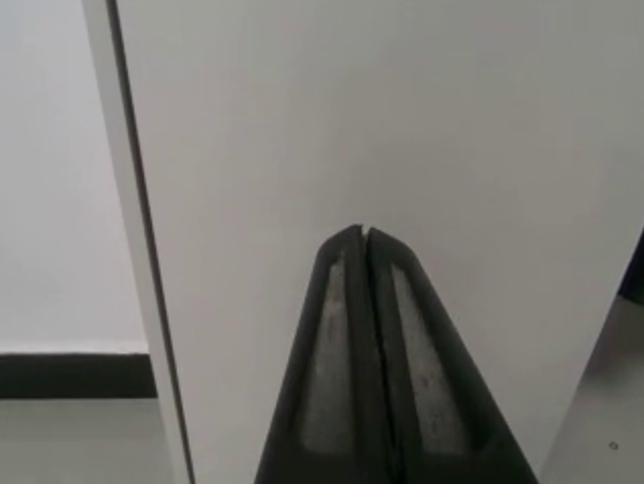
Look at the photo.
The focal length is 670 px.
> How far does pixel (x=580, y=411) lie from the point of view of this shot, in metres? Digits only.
0.568
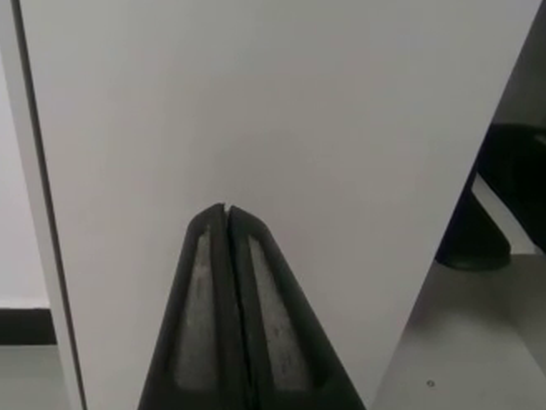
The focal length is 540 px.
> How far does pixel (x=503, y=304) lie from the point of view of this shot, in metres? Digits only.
0.664
